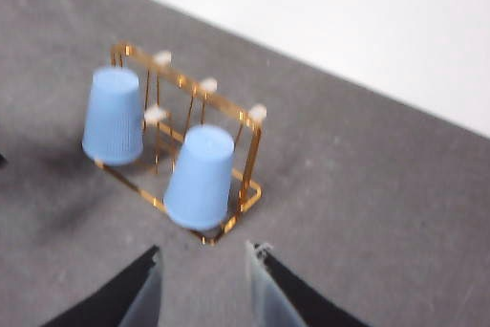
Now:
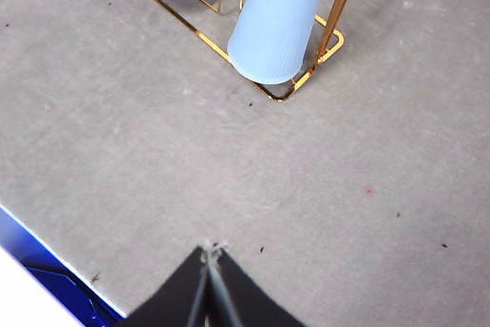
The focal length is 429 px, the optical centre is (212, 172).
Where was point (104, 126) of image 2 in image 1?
[50, 275]
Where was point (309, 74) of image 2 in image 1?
[235, 219]
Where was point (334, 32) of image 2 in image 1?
[251, 186]
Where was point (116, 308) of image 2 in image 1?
out of view
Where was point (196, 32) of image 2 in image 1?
[137, 191]
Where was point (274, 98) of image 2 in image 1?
[207, 241]
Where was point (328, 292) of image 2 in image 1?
out of view
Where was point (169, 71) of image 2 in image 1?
[113, 223]
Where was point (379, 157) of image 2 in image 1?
hidden
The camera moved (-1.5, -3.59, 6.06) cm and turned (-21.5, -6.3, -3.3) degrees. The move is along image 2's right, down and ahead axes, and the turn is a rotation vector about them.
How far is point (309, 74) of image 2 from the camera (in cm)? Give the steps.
In image 1: (235, 219)
Lens distortion: small
Without the rotation = (235, 219) rotated by (21.5, 6.3, 3.3) degrees = (287, 57)
Shift in x = 287 − 309 = -22 px
Pixels from centre = 287 − 212 = 75 px
Depth = (focal length × move right − pixels from centre × move ahead) / shift = (429 × (-1.5) − 75 × 6.06) / (-22) = (-643.5 − 454.5) / (-22) = -1098 / (-22) = 49.9 cm
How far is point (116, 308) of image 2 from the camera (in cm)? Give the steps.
In image 1: out of view, so can't triangulate
Depth by eye ≈ 39.7 cm
